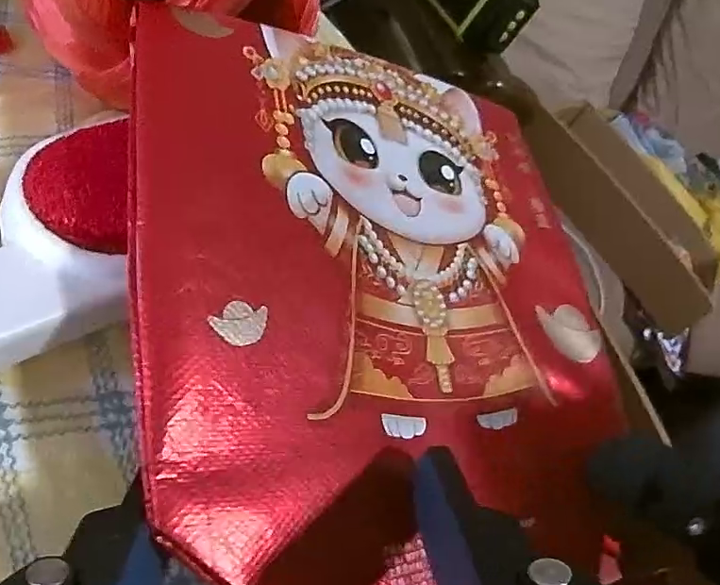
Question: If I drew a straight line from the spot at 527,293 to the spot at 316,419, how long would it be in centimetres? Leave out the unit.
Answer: 8.8

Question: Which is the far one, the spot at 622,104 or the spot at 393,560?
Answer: spot at 622,104

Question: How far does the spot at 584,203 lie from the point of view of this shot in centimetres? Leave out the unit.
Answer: 76.5

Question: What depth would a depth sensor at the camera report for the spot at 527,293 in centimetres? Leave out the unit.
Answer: 17.3

